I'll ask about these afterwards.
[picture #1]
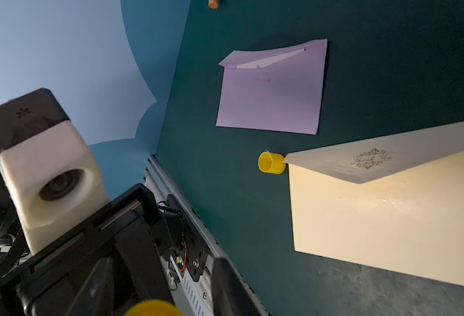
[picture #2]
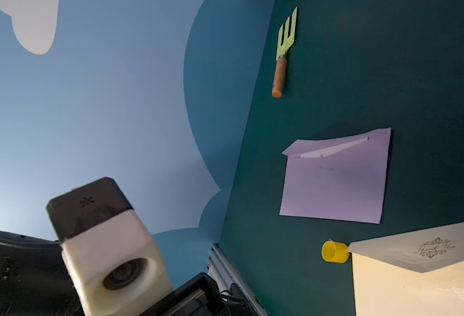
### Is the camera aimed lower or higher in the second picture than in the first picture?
Higher.

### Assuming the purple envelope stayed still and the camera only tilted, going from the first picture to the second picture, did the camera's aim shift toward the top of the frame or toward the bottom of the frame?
Toward the top of the frame.

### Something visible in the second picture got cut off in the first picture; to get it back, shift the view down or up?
Up.

